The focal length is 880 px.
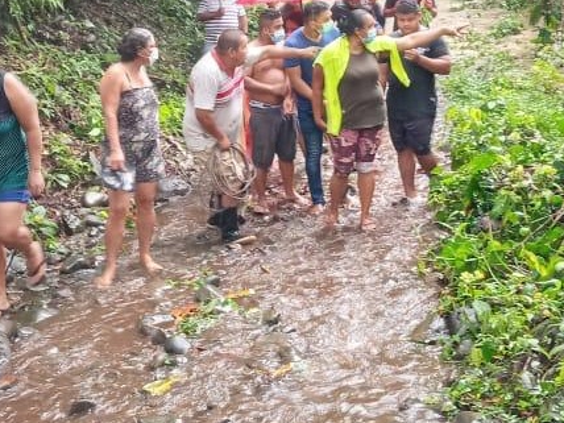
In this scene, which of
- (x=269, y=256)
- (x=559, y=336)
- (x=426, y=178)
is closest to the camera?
(x=559, y=336)

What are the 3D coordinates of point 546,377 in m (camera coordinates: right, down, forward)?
(1.25, 0.79, 4.16)

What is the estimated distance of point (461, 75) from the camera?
11.3m

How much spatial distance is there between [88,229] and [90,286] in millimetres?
1156

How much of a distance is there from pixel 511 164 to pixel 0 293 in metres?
3.68

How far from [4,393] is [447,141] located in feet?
17.2

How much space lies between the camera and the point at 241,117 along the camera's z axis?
271 inches

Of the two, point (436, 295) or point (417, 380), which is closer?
point (417, 380)

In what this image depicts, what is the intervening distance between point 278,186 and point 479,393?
4410 millimetres

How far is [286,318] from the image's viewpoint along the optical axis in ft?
18.2

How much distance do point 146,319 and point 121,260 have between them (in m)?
1.16

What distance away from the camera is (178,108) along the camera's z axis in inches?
383

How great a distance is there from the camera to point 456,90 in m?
10.6

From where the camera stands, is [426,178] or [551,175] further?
[426,178]

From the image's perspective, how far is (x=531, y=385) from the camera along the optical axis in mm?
4144

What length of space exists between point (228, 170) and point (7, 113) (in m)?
1.91

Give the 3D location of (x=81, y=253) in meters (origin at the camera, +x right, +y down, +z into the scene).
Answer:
(-1.54, 0.32, 6.79)

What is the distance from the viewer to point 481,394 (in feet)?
13.9

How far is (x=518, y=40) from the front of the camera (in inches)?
515

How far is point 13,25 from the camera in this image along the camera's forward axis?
30.6 ft

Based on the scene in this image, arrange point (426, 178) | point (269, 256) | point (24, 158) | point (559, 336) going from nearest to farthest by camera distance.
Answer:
point (559, 336) < point (24, 158) < point (269, 256) < point (426, 178)

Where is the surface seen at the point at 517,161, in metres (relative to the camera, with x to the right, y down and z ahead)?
(1.74, -0.37, 6.53)

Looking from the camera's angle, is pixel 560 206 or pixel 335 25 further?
pixel 335 25
